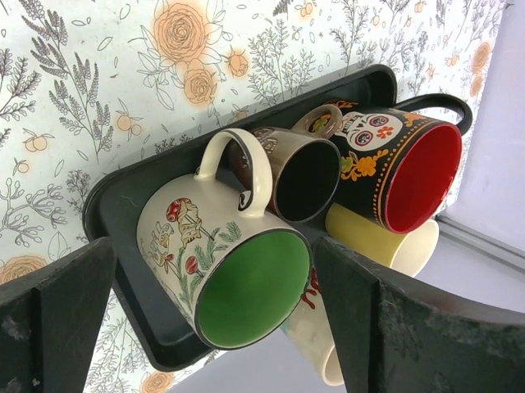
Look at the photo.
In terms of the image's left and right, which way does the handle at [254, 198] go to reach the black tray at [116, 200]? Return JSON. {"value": "left"}
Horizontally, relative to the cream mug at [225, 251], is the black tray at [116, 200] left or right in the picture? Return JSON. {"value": "left"}
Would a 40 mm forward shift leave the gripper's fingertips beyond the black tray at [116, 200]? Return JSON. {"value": false}
